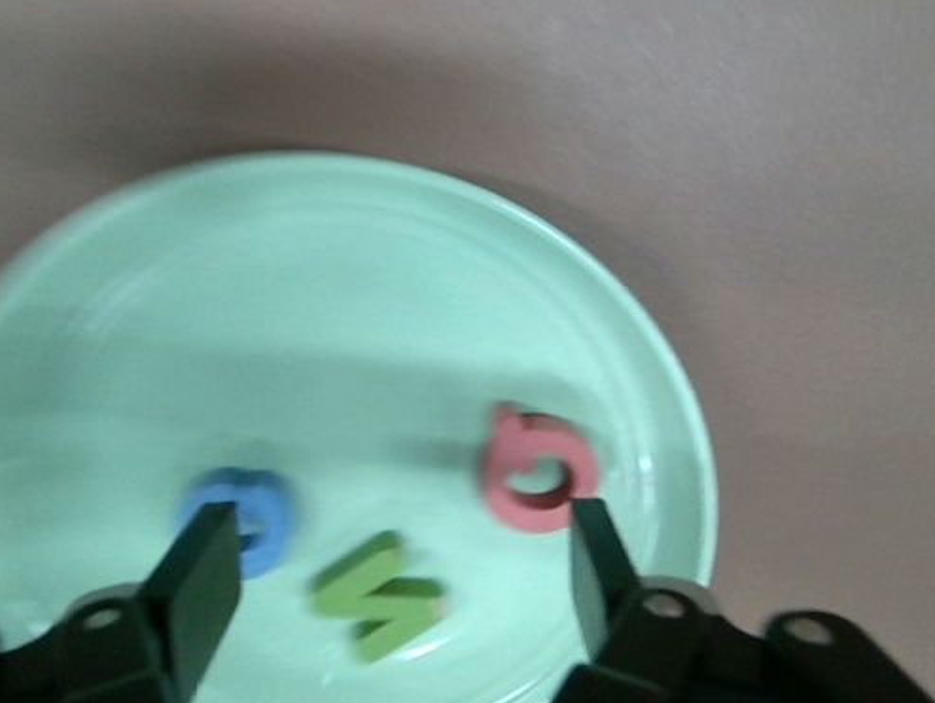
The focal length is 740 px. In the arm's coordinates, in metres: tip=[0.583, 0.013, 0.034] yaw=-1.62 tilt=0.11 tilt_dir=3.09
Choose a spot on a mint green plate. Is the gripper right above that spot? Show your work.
Mint green plate: at (322, 321)
Where the gripper would land: (410, 447)
Gap right in the image: about -0.022 m
Gap up in the image: about 0.037 m
Image right, in the arm's axes = (cos(yaw), sin(yaw)) = (cos(-1.62), sin(-1.62)) = (-0.049, -0.999)
Image up, in the arm's axes = (-sin(yaw), cos(yaw)) = (0.999, -0.049)
Move = gap right * image right + gap up * image up = -0.022 * (-0.049, -0.999) + 0.037 * (0.999, -0.049) = (0.038, 0.020) m
Target = tip + move = (0.583, 0.013) + (0.038, 0.020) = (0.621, 0.033) m
Distance to move = sqrt(0.038^2 + 0.020^2) = 0.043 m
Lined up (within 0.02 m)? 0.043 >= 0.02, so no
